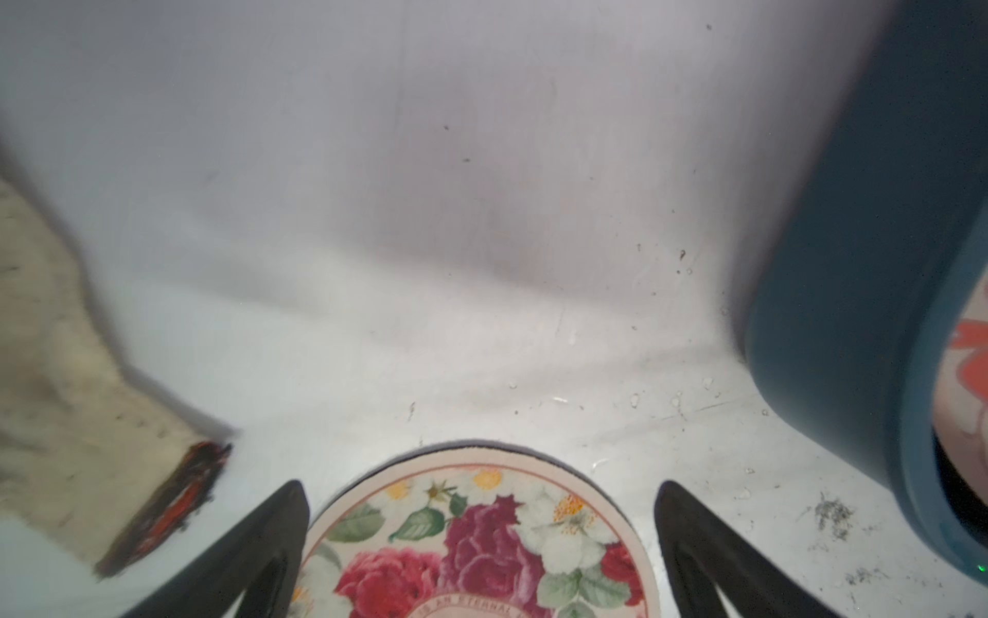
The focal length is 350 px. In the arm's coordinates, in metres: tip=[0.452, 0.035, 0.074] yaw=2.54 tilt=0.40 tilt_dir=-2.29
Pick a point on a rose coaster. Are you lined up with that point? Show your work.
Rose coaster: pixel (480, 545)
Where the gripper would land: (482, 422)
Error right in the picture ~ -0.002 m
Error up in the picture ~ -0.054 m
Picture right, in the arm's axes = (cos(yaw), sin(yaw)) = (cos(2.54), sin(2.54)) = (-0.824, 0.566)
Picture up, in the arm's axes = (-sin(yaw), cos(yaw)) = (-0.566, -0.824)
Move = error right * picture right + error up * picture up = -0.002 * (-0.824, 0.566) + (-0.054) * (-0.566, -0.824) = (0.032, 0.043) m
New position = tip + move = (0.452, 0.035) + (0.032, 0.043) = (0.484, 0.078) m
Length of the move = sqrt(0.032**2 + 0.043**2) = 0.054 m
Lined up (within 0.02 m)? 0.054 >= 0.02, so no
